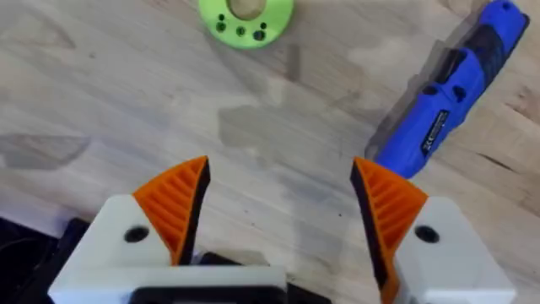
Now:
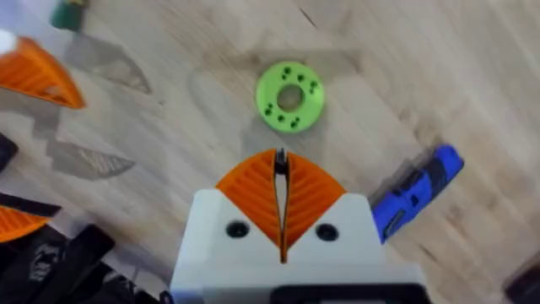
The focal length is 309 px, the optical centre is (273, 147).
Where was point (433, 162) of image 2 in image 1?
[479, 31]
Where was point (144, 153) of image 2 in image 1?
[96, 123]
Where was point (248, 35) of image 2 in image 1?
out of view
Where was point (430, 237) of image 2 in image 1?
[496, 143]
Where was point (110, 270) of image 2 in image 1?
hidden
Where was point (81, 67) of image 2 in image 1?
out of view
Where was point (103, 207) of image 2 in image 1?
[79, 197]
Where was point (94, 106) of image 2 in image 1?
[19, 82]
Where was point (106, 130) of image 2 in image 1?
[43, 107]
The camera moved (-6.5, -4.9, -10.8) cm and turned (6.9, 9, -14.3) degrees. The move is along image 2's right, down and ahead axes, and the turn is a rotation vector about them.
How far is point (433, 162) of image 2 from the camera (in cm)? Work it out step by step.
In image 1: (479, 31)
Lens distortion: small
Corrected for the turn = (479, 31) rotated by (-6.9, -9, 14.3) degrees = (426, 122)
Disparity in y = 122 - 162 = -40 px
Pixels from centre = 122 - 147 = -25 px
Depth = (focal length · move down - pixels from centre · move ahead) / disparity = (309 · (-4.9) - (-25) · (-10.8)) / (-40) = (-1514.1 - 270) / (-40) = -1784.1 / (-40) = 44.6 cm
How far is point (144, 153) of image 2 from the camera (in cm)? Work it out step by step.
In image 1: (96, 123)
Lens distortion: small
Corrected for the turn = (96, 123) rotated by (-6.9, -9, 14.3) degrees = (36, 106)
Disparity in x = 36 - 144 = -108 px
Pixels from centre = 36 - 273 = -237 px
Depth = (focal length · move right - pixels from centre · move ahead) / disparity = (309 · (-6.5) - (-237) · (-10.8)) / (-108) = (-2008.5 - 2559.6) / (-108) = -4568.1 / (-108) = 42.3 cm
